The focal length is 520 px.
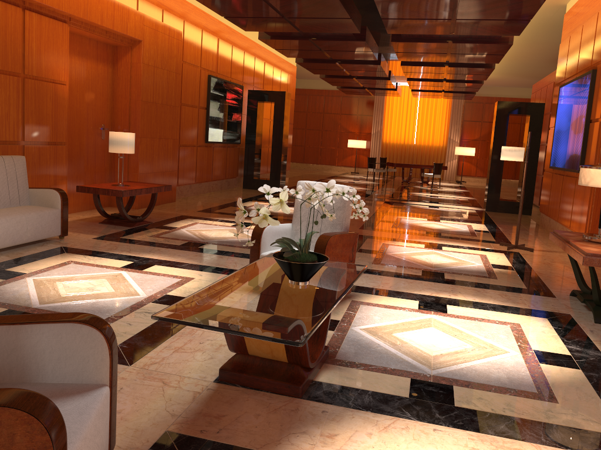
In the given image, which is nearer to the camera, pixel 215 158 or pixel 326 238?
pixel 326 238

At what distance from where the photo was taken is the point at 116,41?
7.98 m

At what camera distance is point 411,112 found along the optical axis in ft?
76.1

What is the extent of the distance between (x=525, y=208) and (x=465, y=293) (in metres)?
7.69

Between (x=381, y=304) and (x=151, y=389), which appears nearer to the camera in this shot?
(x=151, y=389)

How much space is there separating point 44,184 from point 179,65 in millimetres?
3798

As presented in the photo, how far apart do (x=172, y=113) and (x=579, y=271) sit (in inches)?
281

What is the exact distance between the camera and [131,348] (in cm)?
316

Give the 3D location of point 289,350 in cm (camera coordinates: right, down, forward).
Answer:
(-6, 77, 275)

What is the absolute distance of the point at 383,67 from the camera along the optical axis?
43.8 feet

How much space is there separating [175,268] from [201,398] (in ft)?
8.46

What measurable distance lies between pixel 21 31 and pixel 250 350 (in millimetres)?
5259

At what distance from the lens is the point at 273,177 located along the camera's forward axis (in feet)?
42.9

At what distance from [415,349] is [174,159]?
7.21 metres

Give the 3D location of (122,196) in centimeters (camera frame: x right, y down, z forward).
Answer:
(-228, -10, 664)

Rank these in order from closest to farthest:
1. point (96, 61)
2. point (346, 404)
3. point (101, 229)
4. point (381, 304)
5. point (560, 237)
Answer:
point (346, 404) < point (381, 304) < point (560, 237) < point (101, 229) < point (96, 61)

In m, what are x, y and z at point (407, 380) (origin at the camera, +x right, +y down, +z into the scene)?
(0.61, 1.01, 2.98)

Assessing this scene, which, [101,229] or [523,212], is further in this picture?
[523,212]

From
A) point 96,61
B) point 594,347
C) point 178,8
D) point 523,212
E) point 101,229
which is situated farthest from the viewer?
point 523,212

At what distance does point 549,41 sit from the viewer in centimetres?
1289

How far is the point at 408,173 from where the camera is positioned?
23.6m

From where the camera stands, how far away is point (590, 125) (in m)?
7.28

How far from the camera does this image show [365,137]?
78.5 feet
